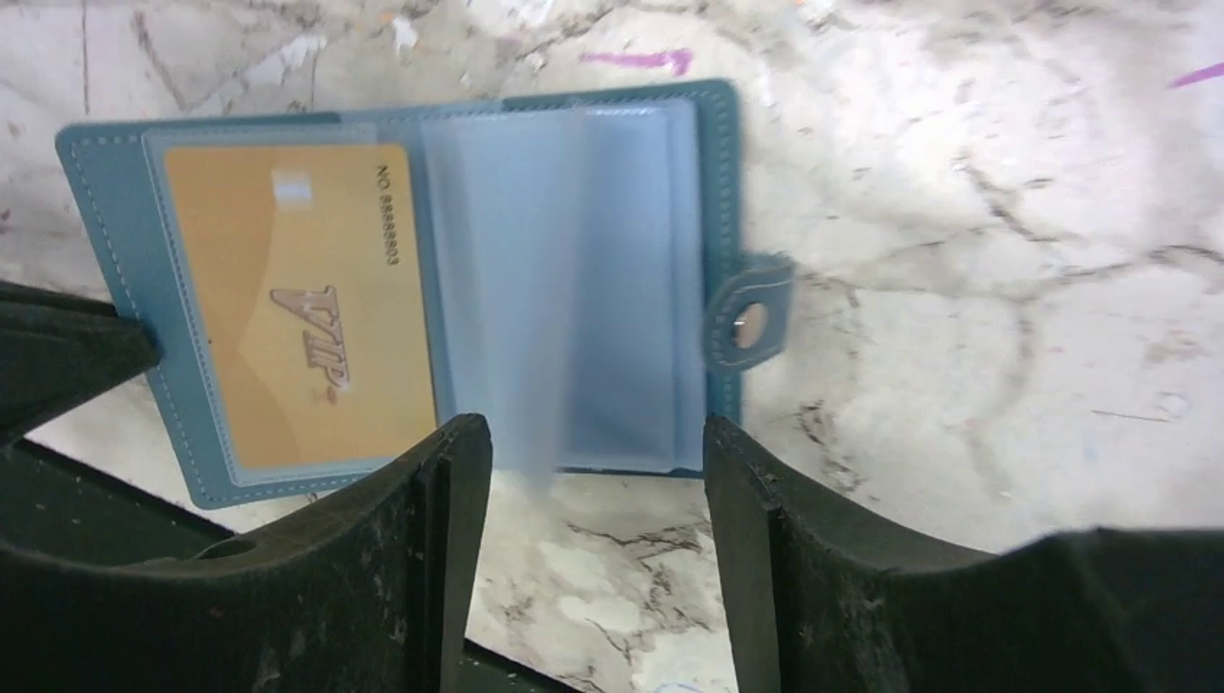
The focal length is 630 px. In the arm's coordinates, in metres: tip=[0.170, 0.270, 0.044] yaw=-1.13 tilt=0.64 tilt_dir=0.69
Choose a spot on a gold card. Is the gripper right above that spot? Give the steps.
Gold card: at (295, 212)
Going straight down, the gripper lands at: (613, 395)
Gap right in the image ≈ -0.073 m
Gap up in the image ≈ 0.051 m
Image right, in the arm's axes = (cos(yaw), sin(yaw)) = (cos(-1.13), sin(-1.13)) = (0.427, -0.904)
Image up, in the arm's axes = (-sin(yaw), cos(yaw)) = (0.904, 0.427)
Move = gap right · image right + gap up · image up = -0.073 · (0.427, -0.904) + 0.051 · (0.904, 0.427) = (0.015, 0.088) m
Target = tip + move = (0.170, 0.270) + (0.015, 0.088) = (0.185, 0.358) m
Length of the move = √(0.015² + 0.088²) = 0.089 m
Lined up (within 0.02 m)? 0.089 ≥ 0.02, so no
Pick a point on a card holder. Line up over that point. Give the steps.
Card holder: at (567, 202)
Going straight down, the gripper lands at: (613, 395)
Gap right in the image ≈ -0.010 m
Gap up in the image ≈ 0.052 m
Image right, in the arm's axes = (cos(yaw), sin(yaw)) = (cos(-1.13), sin(-1.13)) = (0.427, -0.904)
Image up, in the arm's axes = (-sin(yaw), cos(yaw)) = (0.904, 0.427)
Move = gap right · image right + gap up · image up = -0.010 · (0.427, -0.904) + 0.052 · (0.904, 0.427) = (0.043, 0.031) m
Target = tip + move = (0.170, 0.270) + (0.043, 0.031) = (0.213, 0.301) m
Length of the move = √(0.043² + 0.031²) = 0.053 m
Lined up before the move (within 0.02 m)? 0.053 ≥ 0.02, so no
